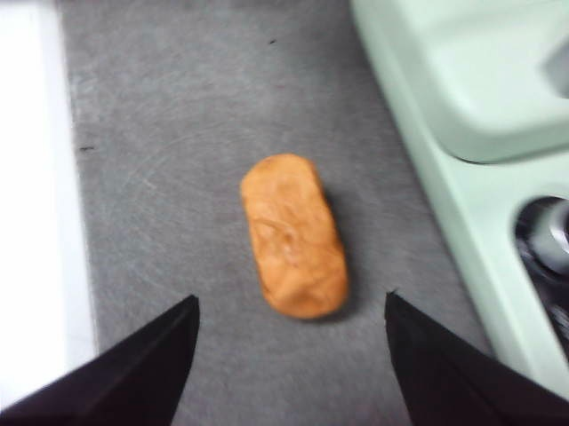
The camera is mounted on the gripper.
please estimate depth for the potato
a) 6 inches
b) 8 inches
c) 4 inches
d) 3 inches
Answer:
b) 8 inches
